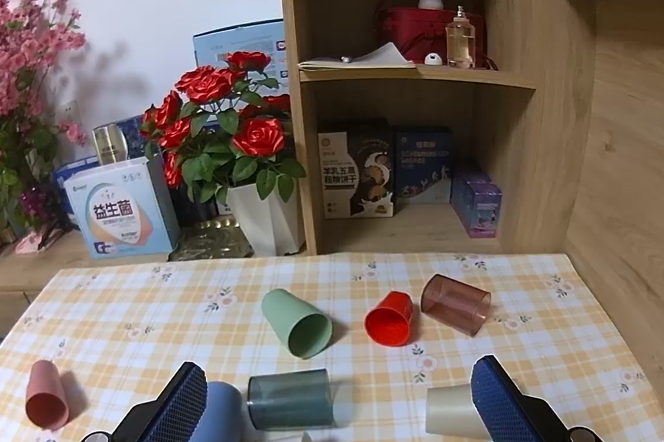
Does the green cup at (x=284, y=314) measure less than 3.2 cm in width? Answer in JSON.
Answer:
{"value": false}
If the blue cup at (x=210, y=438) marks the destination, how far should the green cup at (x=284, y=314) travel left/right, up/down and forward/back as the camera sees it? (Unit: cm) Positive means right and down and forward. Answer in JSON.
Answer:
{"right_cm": -6, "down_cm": 11, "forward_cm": -17}
